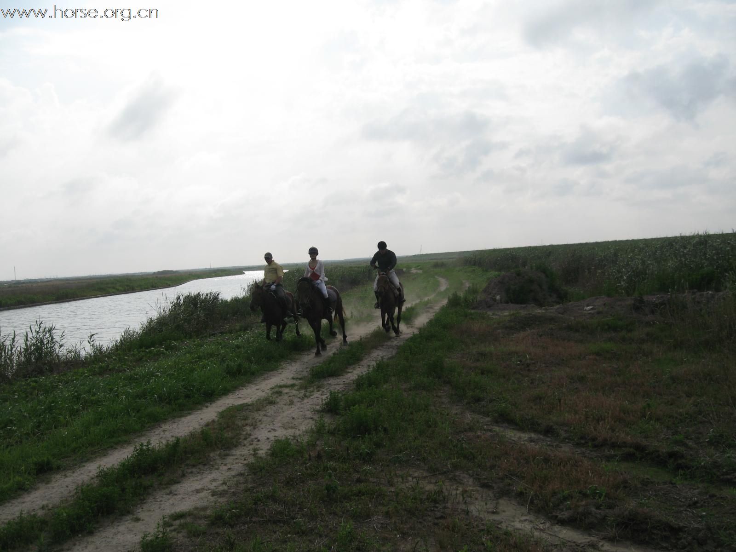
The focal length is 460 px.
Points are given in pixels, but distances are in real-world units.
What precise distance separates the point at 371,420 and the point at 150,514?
9.66ft

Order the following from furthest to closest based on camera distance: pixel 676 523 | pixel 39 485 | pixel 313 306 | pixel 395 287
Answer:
pixel 395 287 > pixel 313 306 > pixel 39 485 > pixel 676 523

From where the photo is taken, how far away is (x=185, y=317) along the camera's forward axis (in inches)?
777

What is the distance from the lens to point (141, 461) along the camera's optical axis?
5.63 m

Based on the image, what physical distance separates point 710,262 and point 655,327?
6890 mm

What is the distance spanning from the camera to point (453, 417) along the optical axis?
23.0 ft

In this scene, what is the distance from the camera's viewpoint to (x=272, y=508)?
456 centimetres

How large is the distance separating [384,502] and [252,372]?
267 inches

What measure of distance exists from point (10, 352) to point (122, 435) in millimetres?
10825

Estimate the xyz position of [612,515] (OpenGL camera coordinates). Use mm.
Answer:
(2226, -2189, -4188)

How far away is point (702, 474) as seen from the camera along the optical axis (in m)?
5.00

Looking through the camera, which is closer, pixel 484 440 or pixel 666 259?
pixel 484 440

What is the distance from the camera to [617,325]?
11977mm

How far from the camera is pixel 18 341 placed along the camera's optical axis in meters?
21.7

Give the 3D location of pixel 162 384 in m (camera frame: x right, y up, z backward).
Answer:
(-4.13, -2.19, -9.22)

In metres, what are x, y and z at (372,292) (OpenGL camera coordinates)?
(0.30, -1.01, -28.50)

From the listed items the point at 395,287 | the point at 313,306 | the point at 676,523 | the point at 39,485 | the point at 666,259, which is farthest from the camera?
the point at 666,259

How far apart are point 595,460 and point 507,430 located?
134 centimetres

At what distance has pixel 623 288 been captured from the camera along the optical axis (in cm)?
1781

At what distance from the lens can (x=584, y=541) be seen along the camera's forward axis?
3.94 metres

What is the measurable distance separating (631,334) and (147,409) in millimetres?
10678

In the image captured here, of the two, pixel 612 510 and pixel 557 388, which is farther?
pixel 557 388
